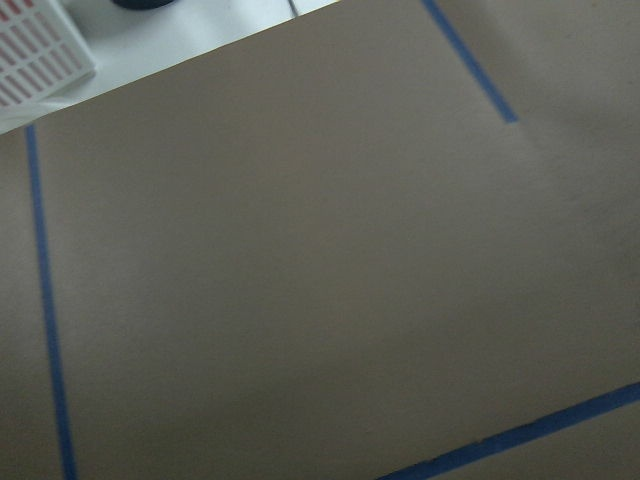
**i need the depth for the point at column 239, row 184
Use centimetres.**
38.4 centimeters

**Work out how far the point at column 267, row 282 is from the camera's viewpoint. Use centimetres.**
34.8 centimeters

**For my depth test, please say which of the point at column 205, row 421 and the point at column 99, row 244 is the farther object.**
the point at column 99, row 244

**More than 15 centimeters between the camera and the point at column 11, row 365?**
yes

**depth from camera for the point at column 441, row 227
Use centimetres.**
34.3 centimeters

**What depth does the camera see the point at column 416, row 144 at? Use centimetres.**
37.3 centimeters

